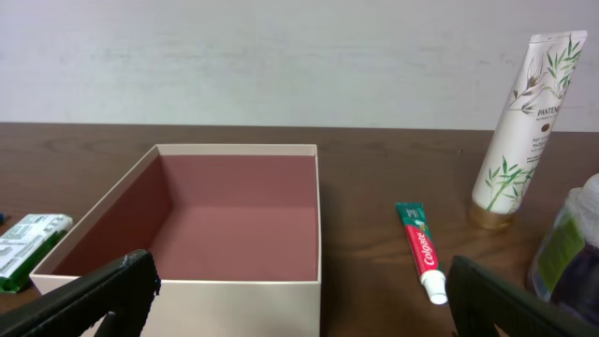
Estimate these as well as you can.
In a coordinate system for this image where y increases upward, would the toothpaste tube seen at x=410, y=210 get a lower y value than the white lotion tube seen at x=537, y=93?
yes
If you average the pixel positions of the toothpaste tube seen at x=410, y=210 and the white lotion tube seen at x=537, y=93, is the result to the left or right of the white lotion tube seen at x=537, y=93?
left
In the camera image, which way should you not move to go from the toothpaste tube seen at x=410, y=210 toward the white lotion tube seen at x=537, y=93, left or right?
left
